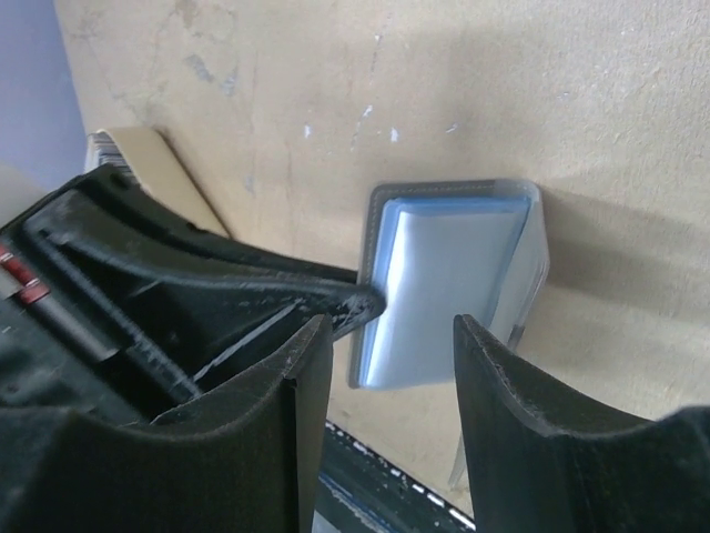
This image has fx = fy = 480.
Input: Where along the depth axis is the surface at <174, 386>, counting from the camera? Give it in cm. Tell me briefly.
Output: I'd estimate 18.4 cm.
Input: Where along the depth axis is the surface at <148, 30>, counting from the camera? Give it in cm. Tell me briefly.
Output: I'd estimate 40.7 cm.
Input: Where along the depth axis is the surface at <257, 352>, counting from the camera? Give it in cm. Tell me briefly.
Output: I'd estimate 19.6 cm.
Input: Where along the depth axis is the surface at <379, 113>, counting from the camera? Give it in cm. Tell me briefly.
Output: I'd estimate 25.4 cm.
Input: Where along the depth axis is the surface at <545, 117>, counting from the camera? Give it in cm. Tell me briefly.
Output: I'd estimate 19.0 cm.
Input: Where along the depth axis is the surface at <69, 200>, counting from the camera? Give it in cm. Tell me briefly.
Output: I'd estimate 16.5 cm.
